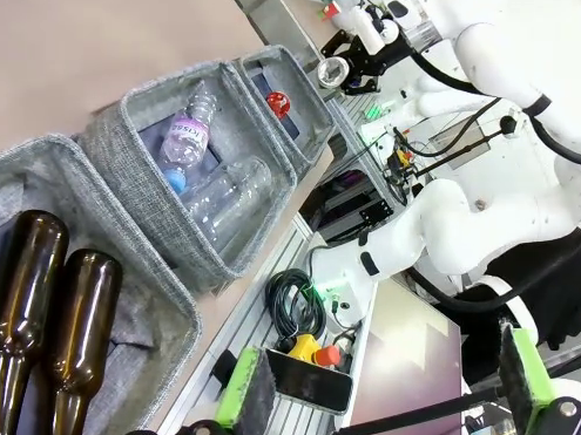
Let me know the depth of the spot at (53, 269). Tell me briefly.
Estimated at 0.298 m.

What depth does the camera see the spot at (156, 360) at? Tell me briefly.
Looks like 0.365 m.

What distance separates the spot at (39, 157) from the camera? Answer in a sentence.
It's about 0.323 m away.

